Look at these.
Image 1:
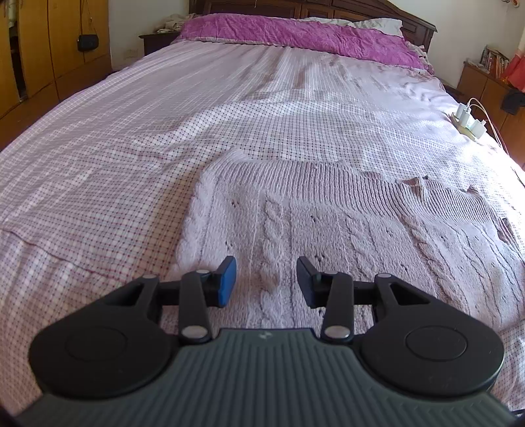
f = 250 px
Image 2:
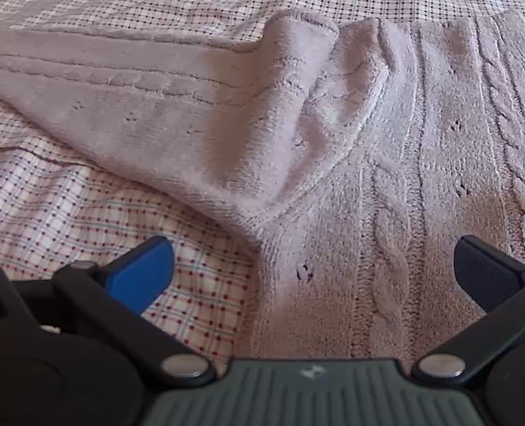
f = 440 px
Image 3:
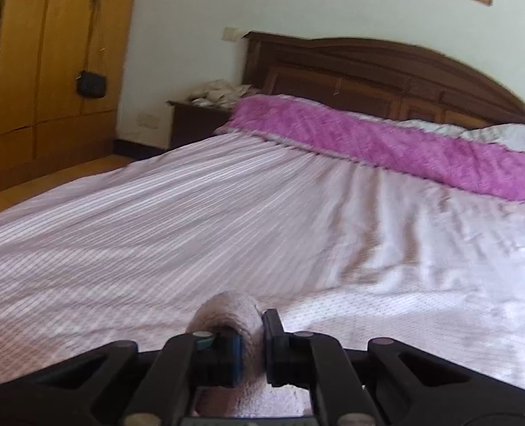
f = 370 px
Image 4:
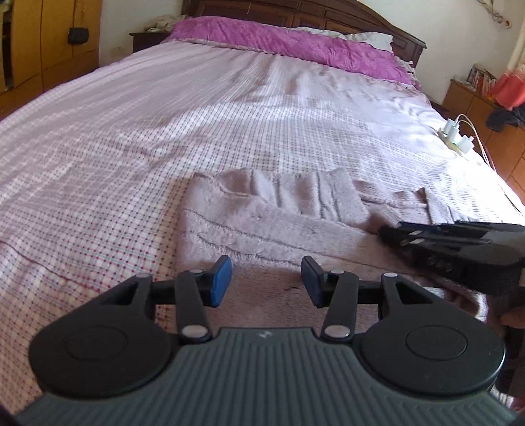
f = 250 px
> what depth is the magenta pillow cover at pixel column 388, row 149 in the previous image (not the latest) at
about 1.445 m
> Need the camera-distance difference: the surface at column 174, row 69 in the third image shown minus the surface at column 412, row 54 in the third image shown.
about 0.467 m
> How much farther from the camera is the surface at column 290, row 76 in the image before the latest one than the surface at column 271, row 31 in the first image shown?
0.853 m
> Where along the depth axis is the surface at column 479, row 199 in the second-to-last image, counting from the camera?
about 1.321 m
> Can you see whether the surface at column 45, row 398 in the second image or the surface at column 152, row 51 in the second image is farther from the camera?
the surface at column 152, row 51 in the second image
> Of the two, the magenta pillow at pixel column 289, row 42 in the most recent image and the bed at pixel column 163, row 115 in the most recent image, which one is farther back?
the magenta pillow
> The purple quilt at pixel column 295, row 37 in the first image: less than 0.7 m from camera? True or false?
false
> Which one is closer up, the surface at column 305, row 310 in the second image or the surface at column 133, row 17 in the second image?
the surface at column 305, row 310 in the second image
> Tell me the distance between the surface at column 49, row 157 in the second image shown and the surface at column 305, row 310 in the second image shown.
about 0.189 m
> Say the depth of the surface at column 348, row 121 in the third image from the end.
about 0.240 m
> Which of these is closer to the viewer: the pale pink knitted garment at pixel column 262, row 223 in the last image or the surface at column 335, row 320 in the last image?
the surface at column 335, row 320 in the last image
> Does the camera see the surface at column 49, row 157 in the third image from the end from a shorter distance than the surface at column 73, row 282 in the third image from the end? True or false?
false
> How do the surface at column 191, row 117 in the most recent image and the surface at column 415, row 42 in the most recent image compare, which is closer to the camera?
the surface at column 191, row 117 in the most recent image
